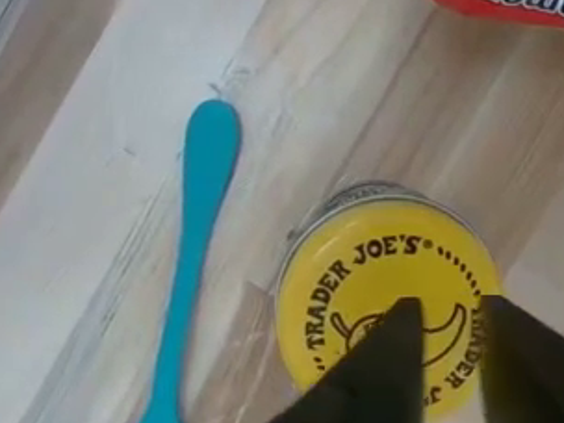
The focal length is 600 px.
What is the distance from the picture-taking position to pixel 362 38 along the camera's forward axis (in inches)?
8.76

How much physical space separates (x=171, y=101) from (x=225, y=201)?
1.63 inches

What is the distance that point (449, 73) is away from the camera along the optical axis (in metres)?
0.220

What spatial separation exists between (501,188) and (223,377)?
130mm

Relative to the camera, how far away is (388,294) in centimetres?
11.9

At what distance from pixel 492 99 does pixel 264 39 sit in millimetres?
88

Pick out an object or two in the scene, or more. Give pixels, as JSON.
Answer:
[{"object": "yellow jar", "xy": [384, 305]}]

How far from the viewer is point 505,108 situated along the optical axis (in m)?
0.218

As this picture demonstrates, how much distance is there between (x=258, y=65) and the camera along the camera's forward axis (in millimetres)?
228

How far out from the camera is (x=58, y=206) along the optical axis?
0.791 feet

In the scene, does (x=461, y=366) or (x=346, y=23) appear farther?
(x=346, y=23)

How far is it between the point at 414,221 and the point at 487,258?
0.018 m

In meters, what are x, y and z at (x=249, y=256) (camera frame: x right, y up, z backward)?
(-0.011, -0.017, -0.234)

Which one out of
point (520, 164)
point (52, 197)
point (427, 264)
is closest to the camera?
point (427, 264)

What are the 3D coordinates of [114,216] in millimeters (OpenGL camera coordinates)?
(-60, -2, -239)

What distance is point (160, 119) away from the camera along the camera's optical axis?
0.767 feet

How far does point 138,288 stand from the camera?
240 millimetres

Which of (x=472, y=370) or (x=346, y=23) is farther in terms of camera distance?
(x=346, y=23)
